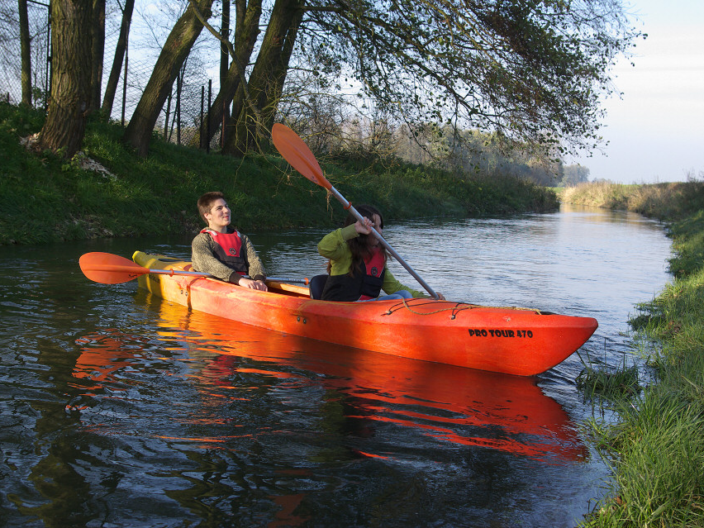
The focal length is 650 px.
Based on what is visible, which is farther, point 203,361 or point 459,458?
point 203,361

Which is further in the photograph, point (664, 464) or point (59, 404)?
point (59, 404)

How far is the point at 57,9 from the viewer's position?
8.93 metres

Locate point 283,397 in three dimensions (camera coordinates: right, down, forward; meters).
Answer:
(-0.36, 0.71, 3.45)

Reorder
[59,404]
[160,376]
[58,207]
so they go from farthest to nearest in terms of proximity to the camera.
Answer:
[58,207] > [160,376] > [59,404]

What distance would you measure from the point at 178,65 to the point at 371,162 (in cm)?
433

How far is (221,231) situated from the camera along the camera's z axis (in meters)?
5.76

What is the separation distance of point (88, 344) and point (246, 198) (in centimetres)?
909

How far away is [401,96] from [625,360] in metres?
7.06

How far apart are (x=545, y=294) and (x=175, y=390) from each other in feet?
15.0

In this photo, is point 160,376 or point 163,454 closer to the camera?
point 163,454

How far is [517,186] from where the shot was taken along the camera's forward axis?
96.3 ft

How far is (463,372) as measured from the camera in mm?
4153

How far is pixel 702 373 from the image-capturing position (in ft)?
10.2

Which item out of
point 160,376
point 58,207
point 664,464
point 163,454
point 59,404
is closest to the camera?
point 664,464

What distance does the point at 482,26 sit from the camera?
8490 millimetres

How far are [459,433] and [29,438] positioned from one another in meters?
1.87

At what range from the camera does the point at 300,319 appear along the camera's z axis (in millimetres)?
4843

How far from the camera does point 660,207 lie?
2367 centimetres

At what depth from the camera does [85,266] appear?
19.2ft

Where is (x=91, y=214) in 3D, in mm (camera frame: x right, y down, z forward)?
(-4024, -765, 9975)

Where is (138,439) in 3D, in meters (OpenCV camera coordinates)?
(-0.91, 0.74, 2.75)

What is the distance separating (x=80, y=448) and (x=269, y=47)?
10.0 m
